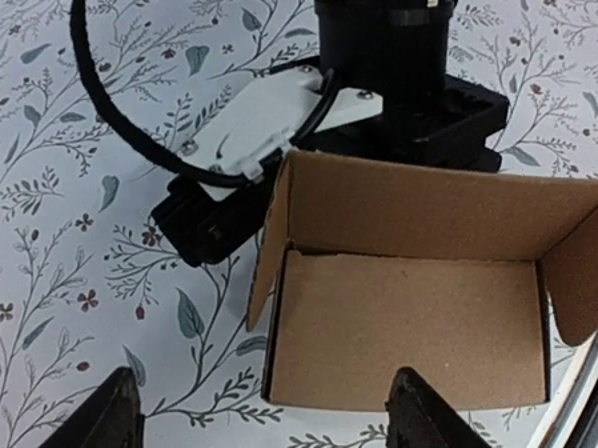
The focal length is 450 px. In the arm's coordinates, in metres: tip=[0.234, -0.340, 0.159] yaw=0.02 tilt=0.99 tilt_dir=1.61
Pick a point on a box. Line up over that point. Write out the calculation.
Box: at (396, 266)
Spot straight below the gripper: (270, 401)
Error right in the picture ≈ 0.049 m
Error up in the picture ≈ 0.049 m
Picture right, in the arm's axes = (cos(yaw), sin(yaw)) = (cos(0.02), sin(0.02)) = (1.000, 0.020)
Picture up, in the arm's axes = (-sin(yaw), cos(yaw)) = (-0.020, 1.000)
Move = error right × picture right + error up × picture up = 0.049 × (1.000, 0.020) + 0.049 × (-0.020, 1.000) = (0.048, 0.050) m
New position = tip + move = (0.234, -0.340) + (0.048, 0.050) = (0.282, -0.290) m
Length of the move = √(0.048² + 0.050²) = 0.069 m
Lined up before the move (within 0.02 m)? 0.069 ≥ 0.02, so no
